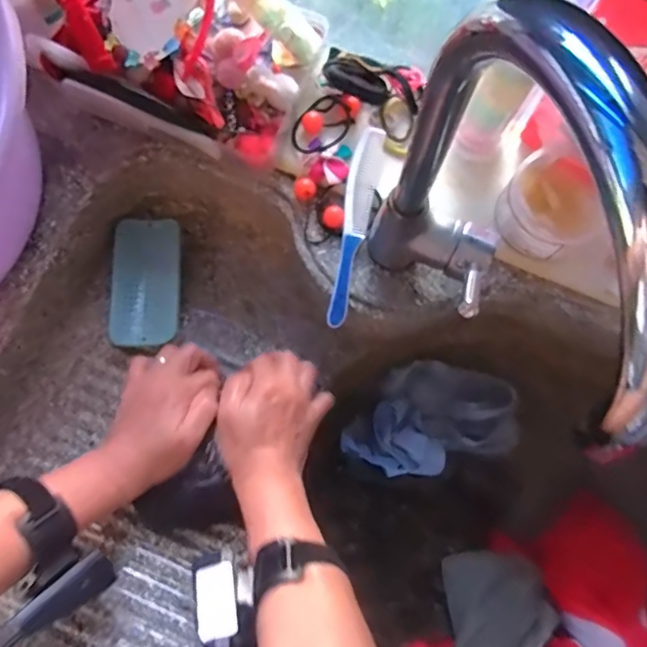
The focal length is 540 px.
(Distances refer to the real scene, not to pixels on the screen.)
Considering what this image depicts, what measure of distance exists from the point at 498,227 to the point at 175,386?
31.9cm

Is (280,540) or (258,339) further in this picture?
(258,339)

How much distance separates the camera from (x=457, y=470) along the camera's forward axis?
2.014 feet

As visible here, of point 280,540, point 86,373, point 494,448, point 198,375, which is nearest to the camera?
point 280,540

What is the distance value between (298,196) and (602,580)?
518 mm

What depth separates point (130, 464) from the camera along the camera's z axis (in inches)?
17.17

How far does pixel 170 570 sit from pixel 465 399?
348 mm

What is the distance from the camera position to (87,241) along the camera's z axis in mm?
540

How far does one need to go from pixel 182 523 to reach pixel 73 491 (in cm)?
11.7

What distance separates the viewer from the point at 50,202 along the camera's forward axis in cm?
51.6

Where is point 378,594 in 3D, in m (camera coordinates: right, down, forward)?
(0.059, 0.291, 0.582)

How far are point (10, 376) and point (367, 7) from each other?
0.534 meters

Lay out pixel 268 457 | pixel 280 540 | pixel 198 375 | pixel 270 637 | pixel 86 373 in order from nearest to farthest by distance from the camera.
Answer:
1. pixel 270 637
2. pixel 280 540
3. pixel 268 457
4. pixel 198 375
5. pixel 86 373

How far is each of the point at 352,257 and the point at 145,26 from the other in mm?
259

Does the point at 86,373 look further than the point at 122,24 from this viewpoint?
Yes

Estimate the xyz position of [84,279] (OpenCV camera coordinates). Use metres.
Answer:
(-0.246, -0.046, 0.557)

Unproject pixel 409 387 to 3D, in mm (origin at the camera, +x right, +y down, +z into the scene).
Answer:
(99, 74, 625)

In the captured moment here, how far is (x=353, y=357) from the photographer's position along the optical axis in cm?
58.7

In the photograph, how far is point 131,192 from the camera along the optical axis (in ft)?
1.843

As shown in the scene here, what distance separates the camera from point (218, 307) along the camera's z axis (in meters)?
0.603

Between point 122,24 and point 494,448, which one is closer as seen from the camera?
point 122,24

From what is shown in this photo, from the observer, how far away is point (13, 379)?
524 mm

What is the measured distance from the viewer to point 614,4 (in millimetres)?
366
